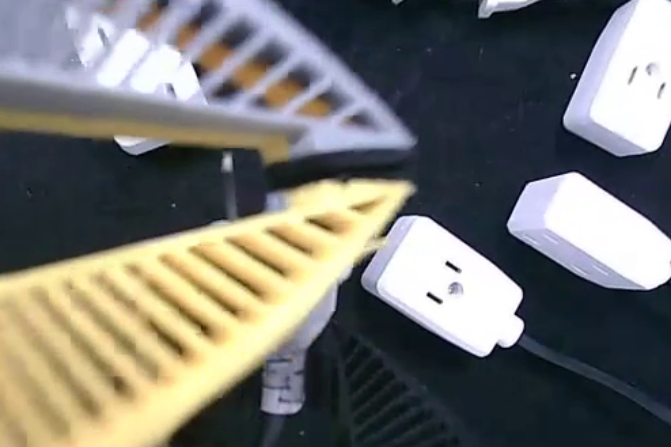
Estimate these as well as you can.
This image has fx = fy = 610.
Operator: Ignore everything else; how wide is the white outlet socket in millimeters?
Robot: 29
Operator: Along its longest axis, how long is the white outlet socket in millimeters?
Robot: 56
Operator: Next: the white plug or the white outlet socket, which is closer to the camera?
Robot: white plug
